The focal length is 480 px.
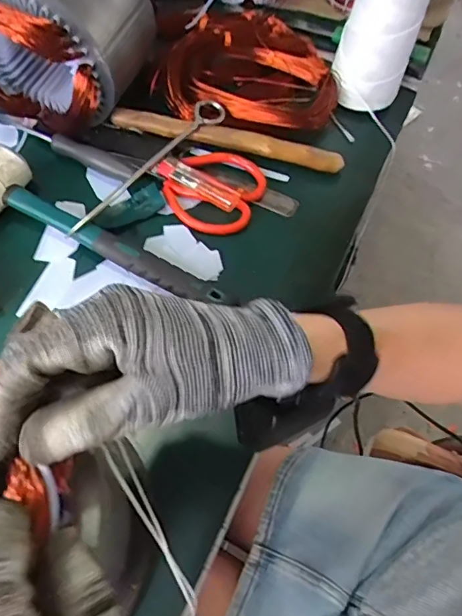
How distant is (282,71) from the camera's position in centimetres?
53.1

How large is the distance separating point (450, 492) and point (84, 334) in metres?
0.464

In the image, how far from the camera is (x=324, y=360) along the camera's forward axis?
267 millimetres

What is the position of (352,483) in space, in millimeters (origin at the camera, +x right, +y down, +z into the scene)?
(132, 189, 530)

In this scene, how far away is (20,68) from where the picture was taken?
477 mm

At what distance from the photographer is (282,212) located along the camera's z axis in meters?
0.489

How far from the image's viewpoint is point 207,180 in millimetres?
480

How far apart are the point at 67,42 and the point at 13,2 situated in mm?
53

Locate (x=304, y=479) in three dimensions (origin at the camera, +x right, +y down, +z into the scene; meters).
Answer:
(0.081, 0.189, 0.540)

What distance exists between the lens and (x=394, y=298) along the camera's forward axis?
1331 millimetres

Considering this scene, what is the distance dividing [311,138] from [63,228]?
0.914 ft

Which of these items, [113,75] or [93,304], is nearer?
[93,304]

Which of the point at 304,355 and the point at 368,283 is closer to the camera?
the point at 304,355

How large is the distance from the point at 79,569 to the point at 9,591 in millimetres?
39

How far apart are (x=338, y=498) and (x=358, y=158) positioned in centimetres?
36.1

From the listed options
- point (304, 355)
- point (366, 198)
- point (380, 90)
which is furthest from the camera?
point (380, 90)

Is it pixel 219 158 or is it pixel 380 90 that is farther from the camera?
pixel 380 90

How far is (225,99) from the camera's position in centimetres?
52.0

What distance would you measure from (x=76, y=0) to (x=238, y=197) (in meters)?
0.219

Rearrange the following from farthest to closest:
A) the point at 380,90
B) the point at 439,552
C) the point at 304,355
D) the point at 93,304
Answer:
the point at 380,90
the point at 439,552
the point at 304,355
the point at 93,304

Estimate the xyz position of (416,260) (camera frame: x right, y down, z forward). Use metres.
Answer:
(0.475, -0.123, 1.247)

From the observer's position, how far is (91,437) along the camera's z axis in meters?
0.194

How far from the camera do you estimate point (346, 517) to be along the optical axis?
504 millimetres
